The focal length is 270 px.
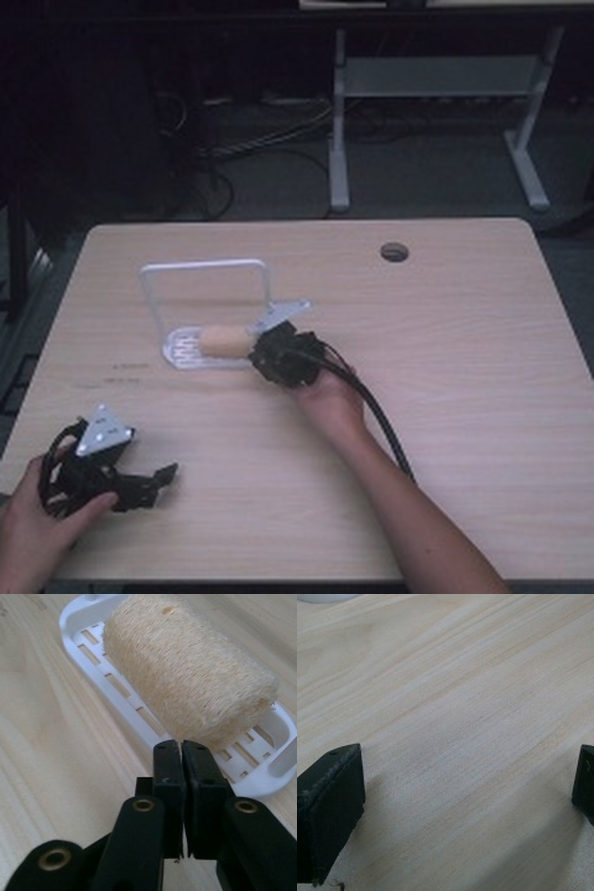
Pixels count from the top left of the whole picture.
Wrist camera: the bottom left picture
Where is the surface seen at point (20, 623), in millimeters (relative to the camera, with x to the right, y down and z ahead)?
(-89, -83, 187)

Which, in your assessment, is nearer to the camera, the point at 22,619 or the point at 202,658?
the point at 202,658

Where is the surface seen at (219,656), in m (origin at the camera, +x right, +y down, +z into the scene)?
(0.029, -0.036, 0.110)

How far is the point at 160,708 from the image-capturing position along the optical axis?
0.373 ft

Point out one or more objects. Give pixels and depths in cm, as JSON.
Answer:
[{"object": "white slotted tray", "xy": [74, 625], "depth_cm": 17.6}, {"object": "tan loofah roll", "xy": [186, 675], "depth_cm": 11.2}]

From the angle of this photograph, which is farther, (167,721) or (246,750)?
(246,750)

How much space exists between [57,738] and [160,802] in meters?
0.092

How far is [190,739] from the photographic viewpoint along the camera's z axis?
9.9cm

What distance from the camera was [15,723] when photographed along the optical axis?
147 millimetres

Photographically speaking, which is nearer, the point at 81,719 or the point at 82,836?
the point at 82,836

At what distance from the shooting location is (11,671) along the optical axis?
0.165m

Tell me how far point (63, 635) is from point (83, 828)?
0.120m

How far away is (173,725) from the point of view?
0.102 m

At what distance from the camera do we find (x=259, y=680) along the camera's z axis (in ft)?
0.342

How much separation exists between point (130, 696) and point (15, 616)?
109 mm

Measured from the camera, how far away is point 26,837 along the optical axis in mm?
118

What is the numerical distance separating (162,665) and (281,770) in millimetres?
68

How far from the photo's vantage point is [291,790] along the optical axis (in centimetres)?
13.5
